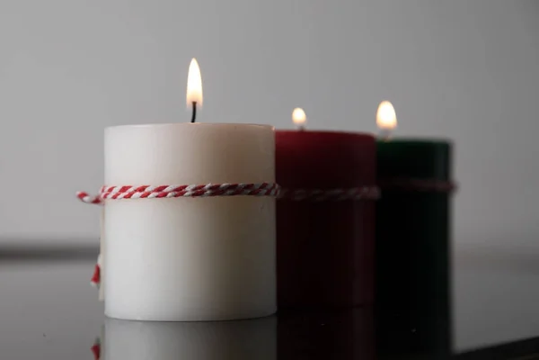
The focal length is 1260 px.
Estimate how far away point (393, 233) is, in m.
0.61
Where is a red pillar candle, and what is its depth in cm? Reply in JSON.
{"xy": [324, 223], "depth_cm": 56.3}
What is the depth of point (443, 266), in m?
0.62
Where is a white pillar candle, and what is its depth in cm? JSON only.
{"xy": [188, 228], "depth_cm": 50.9}
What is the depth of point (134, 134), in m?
0.52
